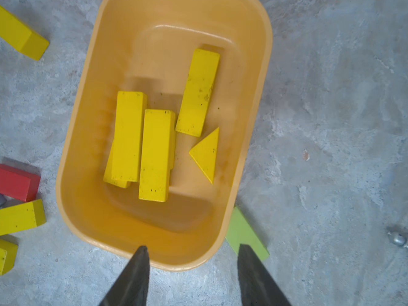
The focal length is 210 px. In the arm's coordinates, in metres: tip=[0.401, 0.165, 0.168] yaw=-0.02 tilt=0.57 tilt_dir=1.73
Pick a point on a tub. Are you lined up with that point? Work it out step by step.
Tub: at (111, 46)
Spot straight below the gripper: (208, 194)
Error right in the image ~ -0.102 m
Error up in the image ~ 0.149 m
Image right, in the arm's axes = (cos(yaw), sin(yaw)) = (cos(-0.02), sin(-0.02)) = (1.000, -0.020)
Image up, in the arm's axes = (-sin(yaw), cos(yaw)) = (0.020, 1.000)
Move = error right * image right + error up * image up = -0.102 * (1.000, -0.020) + 0.149 * (0.020, 1.000) = (-0.099, 0.151) m
Target = tip + move = (0.401, 0.165) + (-0.099, 0.151) = (0.302, 0.316) m
Distance to move = sqrt((-0.099)**2 + 0.151**2) = 0.181 m
Lined up (within 0.02 m)? 0.181 >= 0.02, so no
